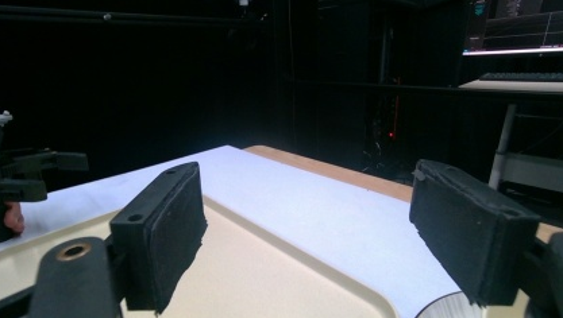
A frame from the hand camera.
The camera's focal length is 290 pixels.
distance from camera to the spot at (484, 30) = 1366 mm
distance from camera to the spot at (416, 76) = 1786 mm
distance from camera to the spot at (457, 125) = 1665 mm
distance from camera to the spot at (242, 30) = 1451 mm
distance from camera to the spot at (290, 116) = 1655 mm
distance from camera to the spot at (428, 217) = 91 mm
